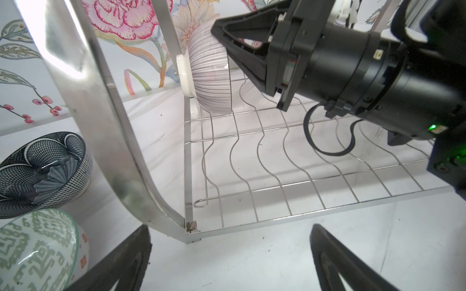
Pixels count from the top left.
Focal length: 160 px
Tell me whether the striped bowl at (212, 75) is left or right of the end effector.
Left

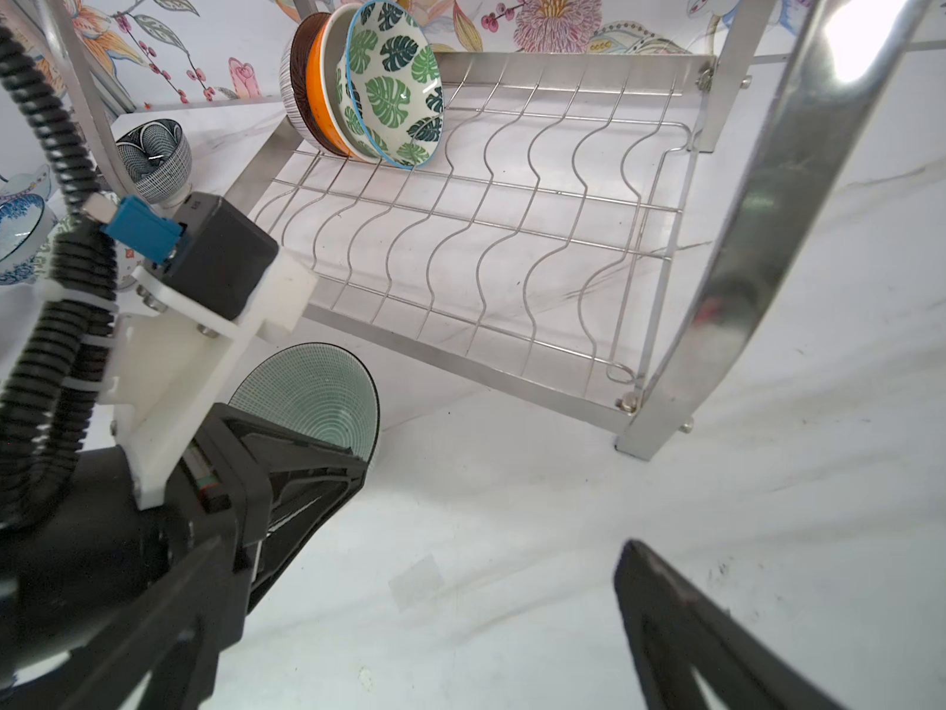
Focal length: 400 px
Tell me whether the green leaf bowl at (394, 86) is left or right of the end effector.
Left

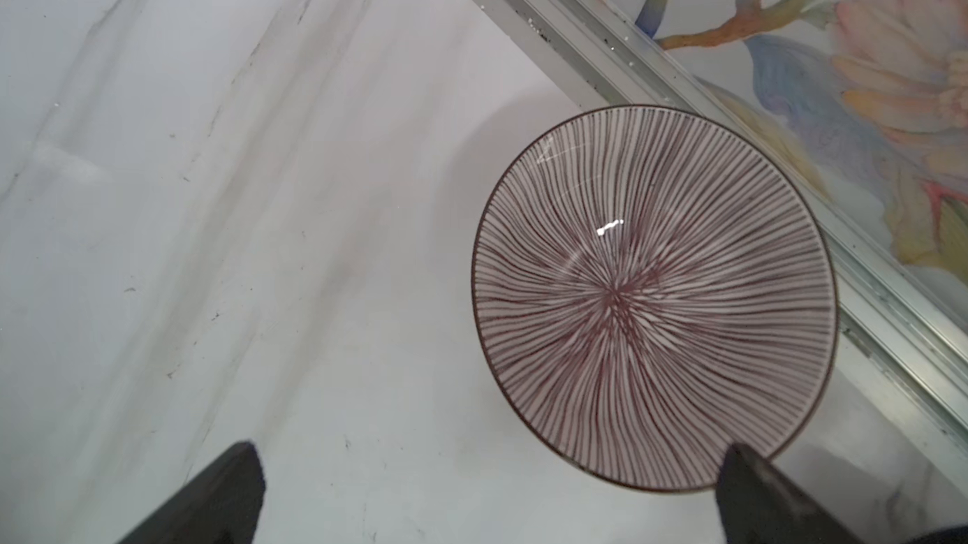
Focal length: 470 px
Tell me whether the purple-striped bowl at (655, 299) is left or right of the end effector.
Right

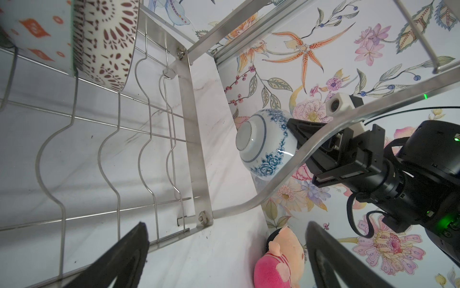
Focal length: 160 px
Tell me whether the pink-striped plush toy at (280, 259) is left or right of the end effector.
Right

